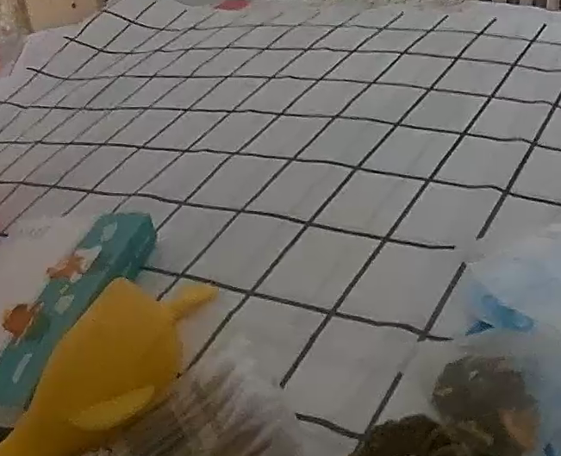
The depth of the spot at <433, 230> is 27 centimetres.
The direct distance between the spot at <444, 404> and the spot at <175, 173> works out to 23 centimetres.
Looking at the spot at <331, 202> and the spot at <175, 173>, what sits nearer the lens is the spot at <331, 202>.
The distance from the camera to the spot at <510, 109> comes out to 34 centimetres.
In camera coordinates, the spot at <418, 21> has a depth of 48 centimetres.
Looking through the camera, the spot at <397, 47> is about 45 centimetres away.
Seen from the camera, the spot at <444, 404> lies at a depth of 17 centimetres.
